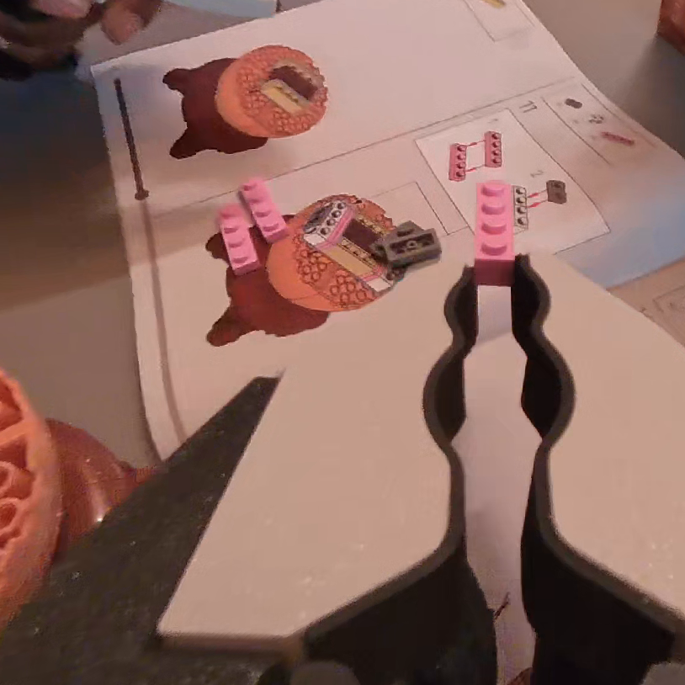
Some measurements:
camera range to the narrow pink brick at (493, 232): 13 centimetres.
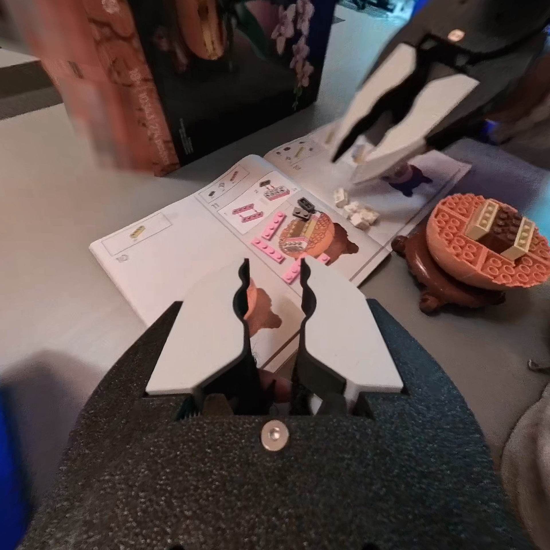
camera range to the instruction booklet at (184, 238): 20 centimetres.
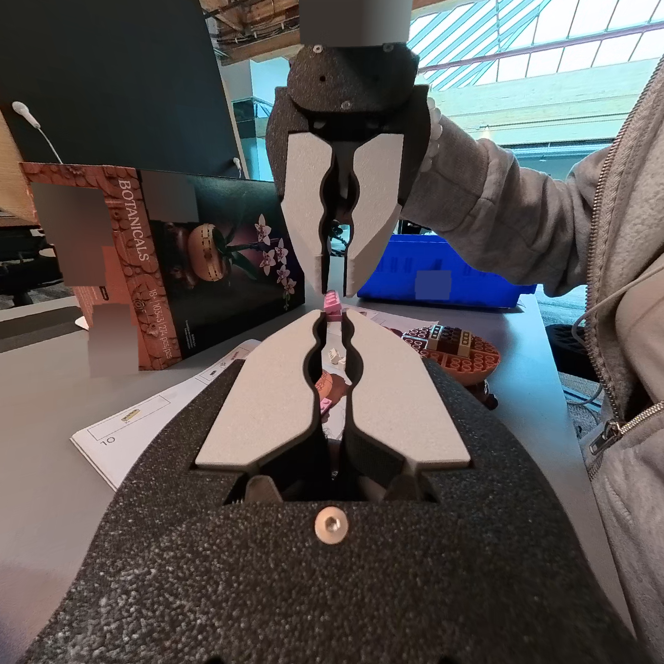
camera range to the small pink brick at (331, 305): 13 centimetres.
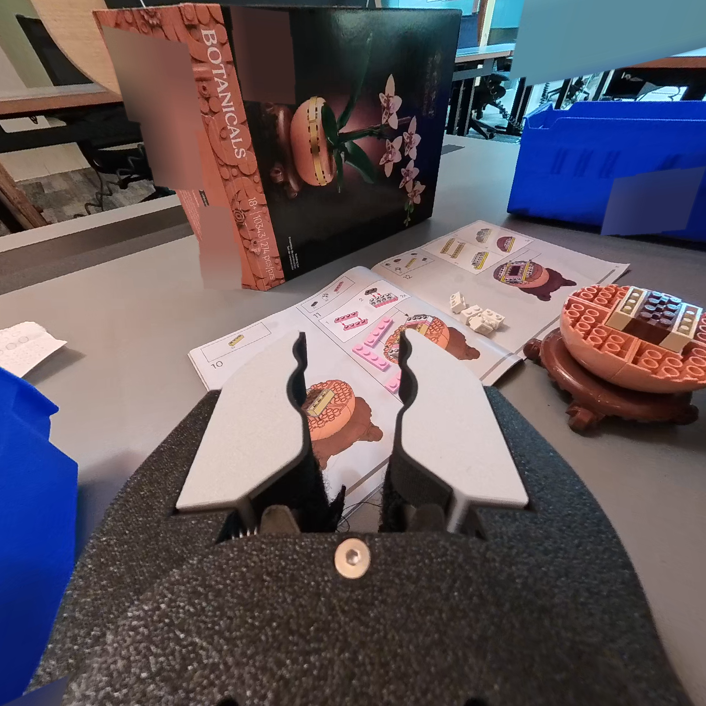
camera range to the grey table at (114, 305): 29 centimetres.
